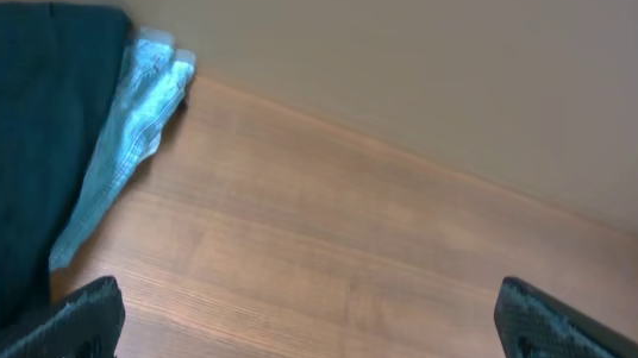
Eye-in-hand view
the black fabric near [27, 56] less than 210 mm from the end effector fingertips No.
